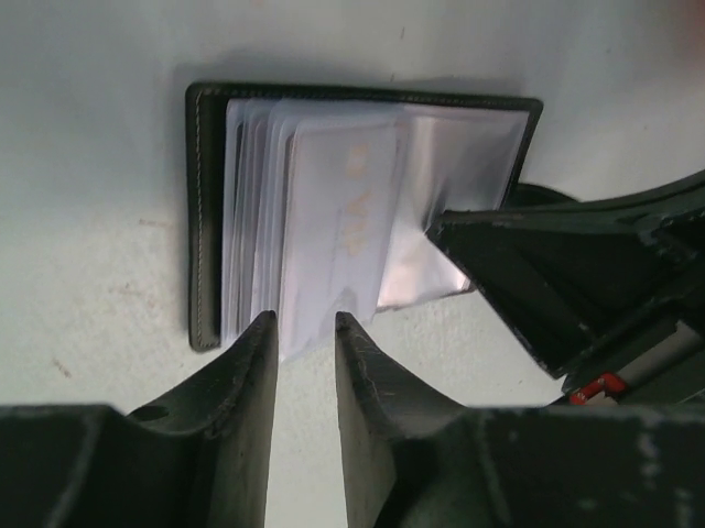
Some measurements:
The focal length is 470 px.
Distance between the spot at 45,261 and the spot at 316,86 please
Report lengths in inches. 4.3 inches
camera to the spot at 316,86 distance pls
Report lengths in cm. 16.6 centimetres.
